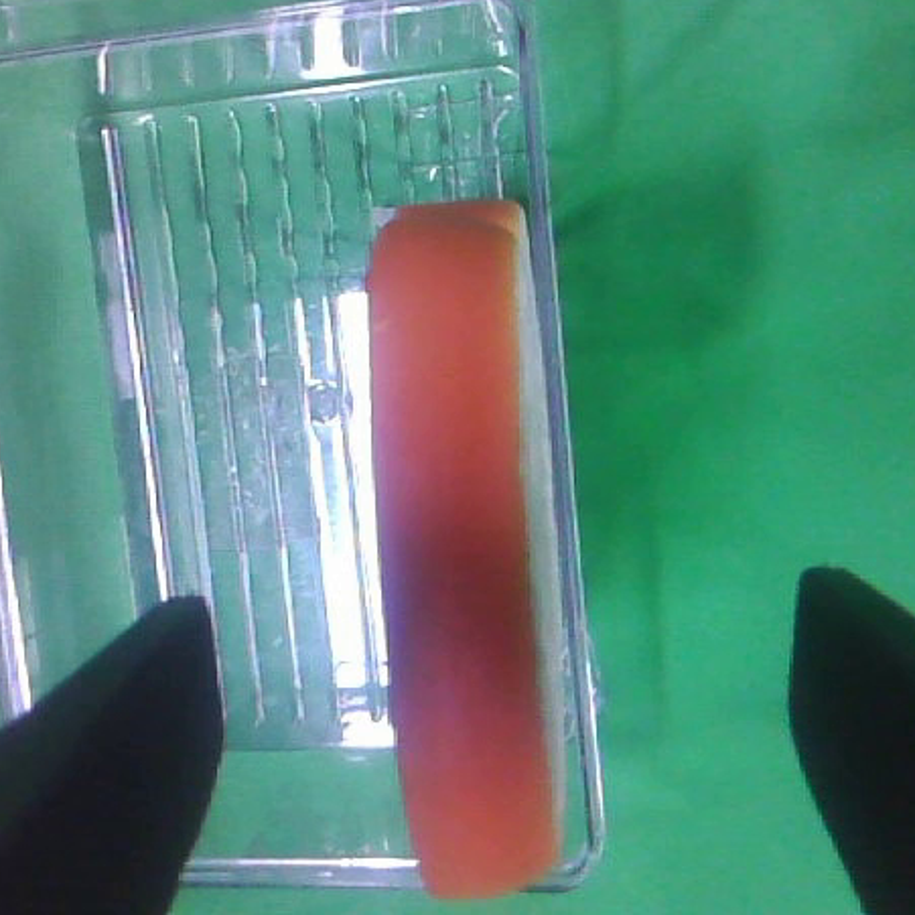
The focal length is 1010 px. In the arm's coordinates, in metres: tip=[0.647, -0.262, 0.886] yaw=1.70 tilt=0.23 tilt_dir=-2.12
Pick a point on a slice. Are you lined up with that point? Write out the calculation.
Slice: at (457, 398)
Going straight down, the gripper lands at: (503, 609)
Offset right in the image ≈ -0.008 m
Offset up in the image ≈ 0.026 m
Image right, in the arm's axes = (cos(yaw), sin(yaw)) = (cos(1.70), sin(1.70)) = (-0.129, 0.992)
Image up, in the arm's axes = (-sin(yaw), cos(yaw)) = (-0.992, -0.129)
Move = offset right × image right + offset up × image up = -0.008 × (-0.129, 0.992) + 0.026 × (-0.992, -0.129) = (-0.025, -0.011) m
Target = tip + move = (0.647, -0.262) + (-0.025, -0.011) = (0.622, -0.273) m
Distance to move = √((-0.025)² + (-0.011)²) = 0.027 m
Lined up (within 0.02 m)? 0.027 ≥ 0.02, so no
